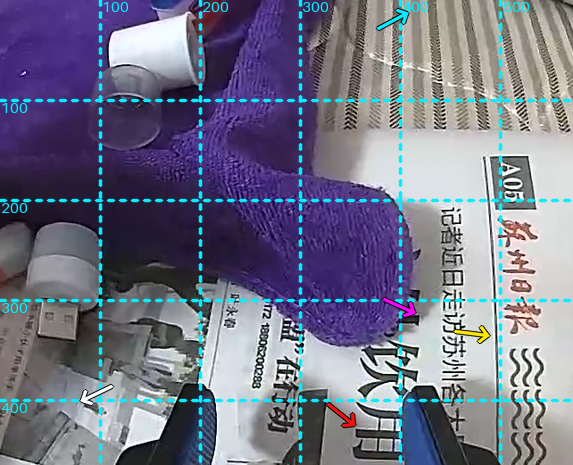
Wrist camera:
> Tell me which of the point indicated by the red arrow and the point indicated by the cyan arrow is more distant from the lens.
The point indicated by the cyan arrow
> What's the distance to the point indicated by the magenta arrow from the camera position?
Approximately 14.4 cm
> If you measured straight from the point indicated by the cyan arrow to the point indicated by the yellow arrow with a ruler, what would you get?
Approximately 15.5 cm
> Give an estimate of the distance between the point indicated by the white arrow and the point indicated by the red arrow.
Approximately 7.8 cm
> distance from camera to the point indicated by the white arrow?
Approximately 14.7 cm
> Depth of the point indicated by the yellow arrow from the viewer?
Approximately 13.6 cm
